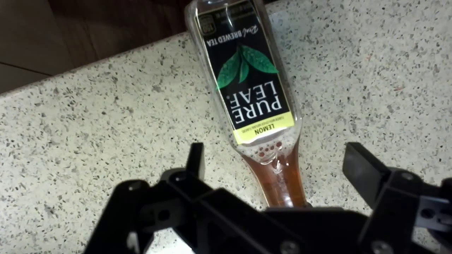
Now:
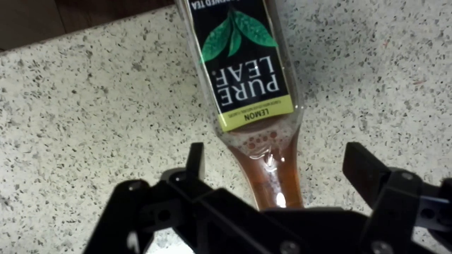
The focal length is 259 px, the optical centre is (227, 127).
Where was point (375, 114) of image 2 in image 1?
[362, 118]
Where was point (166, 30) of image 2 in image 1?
[179, 55]
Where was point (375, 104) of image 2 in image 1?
[362, 109]
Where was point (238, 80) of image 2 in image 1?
[248, 102]
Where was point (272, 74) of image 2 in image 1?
[275, 95]
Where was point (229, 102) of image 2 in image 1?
[242, 120]
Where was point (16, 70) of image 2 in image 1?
[53, 97]
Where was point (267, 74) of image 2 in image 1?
[271, 95]
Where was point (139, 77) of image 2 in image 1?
[159, 97]
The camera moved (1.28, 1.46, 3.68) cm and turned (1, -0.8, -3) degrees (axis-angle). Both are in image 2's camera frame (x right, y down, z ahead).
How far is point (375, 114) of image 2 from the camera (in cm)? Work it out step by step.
In image 1: (362, 118)
Lens distortion: small
Corrected for the turn = (362, 118) rotated by (-1, 0.8, 3) degrees = (367, 130)
Shift in y = 130 - 114 = 16 px
Pixels from centre = 130 - 127 = 3 px
Depth = (focal length * move down - pixels from centre * move ahead) / shift = (259 * 1.46 - 3 * 3.68) / 16 = (378.14 - 11.04) / 16 = 367.1 / 16 = 22.9 cm
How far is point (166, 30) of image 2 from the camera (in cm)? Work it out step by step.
In image 1: (179, 55)
Lens distortion: small
Corrected for the turn = (179, 55) rotated by (-1, 0.8, 3) degrees = (187, 58)
Shift in y = 58 - 30 = 28 px
Pixels from centre = 58 - 127 = -69 px
Depth = (focal length * move down - pixels from centre * move ahead) / shift = (259 * 1.46 - (-69) * 3.68) / 28 = (378.14 - (-253.92)) / 28 = 632.06 / 28 = 22.6 cm
